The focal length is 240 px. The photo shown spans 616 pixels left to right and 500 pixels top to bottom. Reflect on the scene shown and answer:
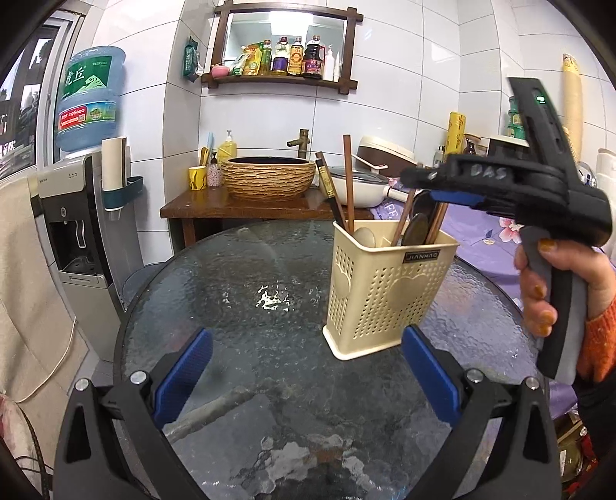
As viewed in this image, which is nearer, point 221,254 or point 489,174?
point 489,174

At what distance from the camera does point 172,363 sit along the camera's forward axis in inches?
3.03

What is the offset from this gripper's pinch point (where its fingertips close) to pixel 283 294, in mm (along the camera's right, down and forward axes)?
(-40, 22, 259)

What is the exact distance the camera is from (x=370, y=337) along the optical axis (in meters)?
0.272

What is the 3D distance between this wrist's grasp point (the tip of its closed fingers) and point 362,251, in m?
0.094

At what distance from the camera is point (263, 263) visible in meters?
0.474

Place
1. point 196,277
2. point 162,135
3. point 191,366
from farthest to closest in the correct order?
1. point 162,135
2. point 196,277
3. point 191,366

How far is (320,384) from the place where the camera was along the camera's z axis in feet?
0.797

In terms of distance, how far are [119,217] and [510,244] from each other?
137.4 centimetres

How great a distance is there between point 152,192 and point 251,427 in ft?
2.977

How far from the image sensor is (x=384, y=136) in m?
1.130

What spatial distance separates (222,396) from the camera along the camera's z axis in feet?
0.701

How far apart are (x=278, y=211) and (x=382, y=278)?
2.073ft

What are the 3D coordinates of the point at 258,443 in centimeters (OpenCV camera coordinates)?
(-4.7, 17.6, 17.1)

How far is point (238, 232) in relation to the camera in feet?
1.954

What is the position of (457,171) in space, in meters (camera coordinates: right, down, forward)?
(0.097, -0.057, 0.121)

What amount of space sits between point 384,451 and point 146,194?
40.73 inches

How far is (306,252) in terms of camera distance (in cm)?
53.3

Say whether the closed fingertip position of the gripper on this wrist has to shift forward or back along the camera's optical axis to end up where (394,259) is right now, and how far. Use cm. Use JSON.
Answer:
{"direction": "forward", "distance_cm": 8.0}

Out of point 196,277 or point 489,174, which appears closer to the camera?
point 489,174

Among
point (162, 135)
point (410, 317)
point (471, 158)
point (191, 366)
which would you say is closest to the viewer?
point (191, 366)

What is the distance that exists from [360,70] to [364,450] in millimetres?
1437

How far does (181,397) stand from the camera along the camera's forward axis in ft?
0.238

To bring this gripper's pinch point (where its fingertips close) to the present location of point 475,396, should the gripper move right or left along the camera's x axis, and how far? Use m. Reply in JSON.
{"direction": "right", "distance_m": 0.055}

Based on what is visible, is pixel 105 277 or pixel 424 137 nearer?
pixel 105 277

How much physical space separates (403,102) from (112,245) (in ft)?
5.092

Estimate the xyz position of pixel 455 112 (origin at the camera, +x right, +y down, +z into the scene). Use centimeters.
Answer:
(81.1, -80.9, 91.0)
